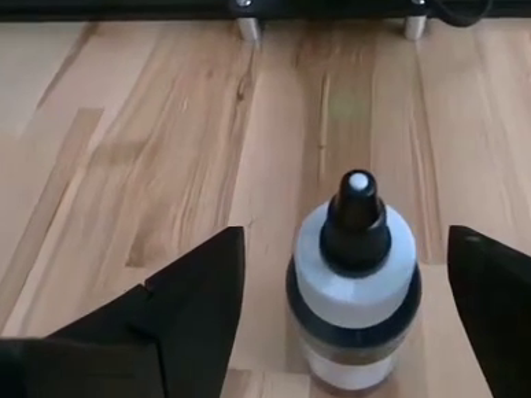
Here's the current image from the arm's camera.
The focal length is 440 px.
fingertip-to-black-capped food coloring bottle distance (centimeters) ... 1.8
